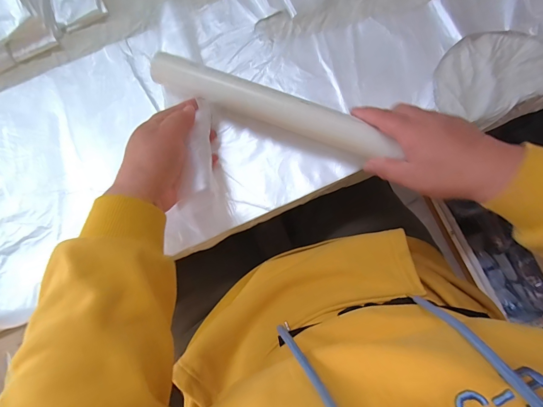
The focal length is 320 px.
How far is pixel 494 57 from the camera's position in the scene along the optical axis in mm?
405

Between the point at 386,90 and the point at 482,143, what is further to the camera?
the point at 386,90

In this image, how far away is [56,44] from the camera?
437 mm

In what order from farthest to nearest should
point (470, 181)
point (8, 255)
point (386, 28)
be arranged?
point (386, 28) > point (8, 255) > point (470, 181)

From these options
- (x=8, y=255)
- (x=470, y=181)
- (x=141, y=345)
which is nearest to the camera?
(x=141, y=345)

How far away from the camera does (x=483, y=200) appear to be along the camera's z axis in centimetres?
29.3

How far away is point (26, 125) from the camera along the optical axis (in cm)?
41.8

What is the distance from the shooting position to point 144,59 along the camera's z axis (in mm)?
426

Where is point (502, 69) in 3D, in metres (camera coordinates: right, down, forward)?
(0.295, -0.171, 0.407)

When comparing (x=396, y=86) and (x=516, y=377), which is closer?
(x=516, y=377)

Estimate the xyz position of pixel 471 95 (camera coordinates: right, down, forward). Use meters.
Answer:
(0.251, -0.136, 0.400)

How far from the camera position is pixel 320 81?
41.2 centimetres

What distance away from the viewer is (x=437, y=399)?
18.2cm

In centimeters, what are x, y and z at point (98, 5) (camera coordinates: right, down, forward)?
(-23.8, -27.3, 43.8)

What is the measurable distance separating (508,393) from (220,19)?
19.06 inches

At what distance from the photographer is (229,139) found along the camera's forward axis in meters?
0.412

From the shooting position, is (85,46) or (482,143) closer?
(482,143)

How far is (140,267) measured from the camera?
0.261 meters

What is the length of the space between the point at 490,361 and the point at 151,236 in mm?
261

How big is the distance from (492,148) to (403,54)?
19.3 cm

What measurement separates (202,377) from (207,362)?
1.6cm

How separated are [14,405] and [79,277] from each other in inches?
3.44

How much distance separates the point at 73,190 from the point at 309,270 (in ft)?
1.008
